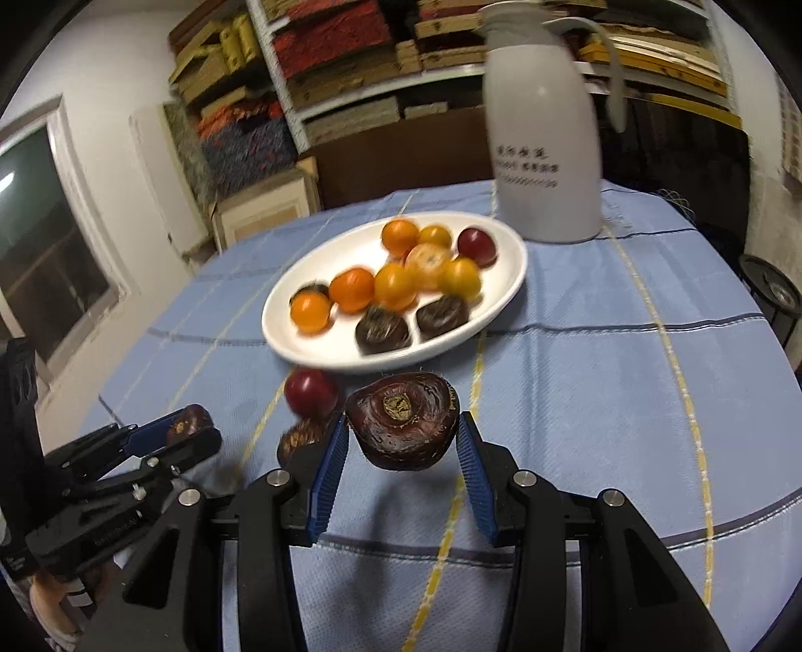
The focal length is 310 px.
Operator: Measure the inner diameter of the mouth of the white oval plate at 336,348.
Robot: 24.8 cm
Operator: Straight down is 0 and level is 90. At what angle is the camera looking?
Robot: 52°
